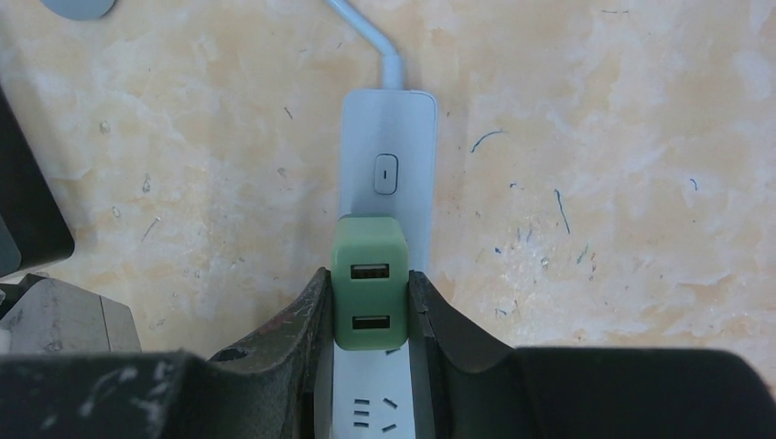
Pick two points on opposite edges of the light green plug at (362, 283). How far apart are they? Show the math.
True span ≈ 2.4 cm
Edge pixels: (332, 283), (407, 283)
Span in pixels = 407 - 332 = 75 px
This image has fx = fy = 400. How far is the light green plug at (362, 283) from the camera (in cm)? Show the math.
Depth = focal length × true span / span in pixels = 400 × 2.4 / 75 = 12.8 cm
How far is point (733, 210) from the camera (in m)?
0.199
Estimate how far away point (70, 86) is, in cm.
21.6
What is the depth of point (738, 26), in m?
0.188
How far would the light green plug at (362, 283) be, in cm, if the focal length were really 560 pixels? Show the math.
Depth = focal length × true span / span in pixels = 560 × 2.4 / 75 = 17.9 cm
